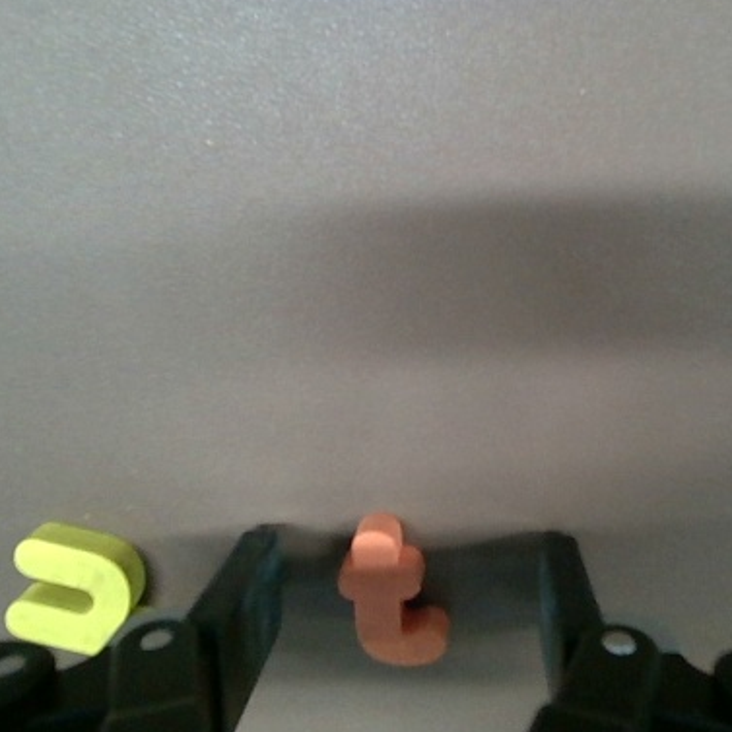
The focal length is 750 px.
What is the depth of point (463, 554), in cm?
15.5
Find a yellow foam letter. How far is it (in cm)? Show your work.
Location: (78, 583)
Edges: (61, 648), (90, 530)
Apparent size = sqrt((90 - 61)^2 + (648 - 530)^2) = 122 px
True size ≈ 2.5 cm
Distance = focal length * true size / apparent size = 750 * 2.5 / 122 = 15.4 cm
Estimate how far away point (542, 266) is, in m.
0.14
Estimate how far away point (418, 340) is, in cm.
14.7
